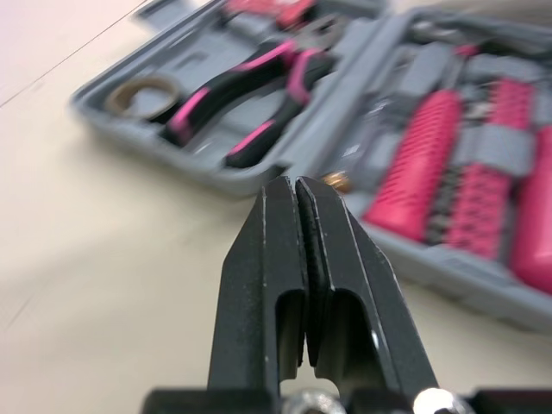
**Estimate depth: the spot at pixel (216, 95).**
~19.3 centimeters

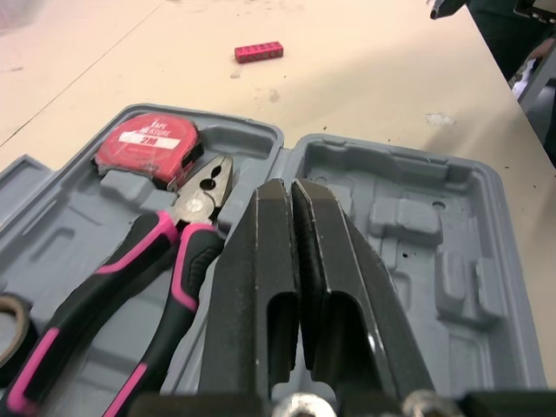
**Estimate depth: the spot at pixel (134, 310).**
~15.4 centimeters

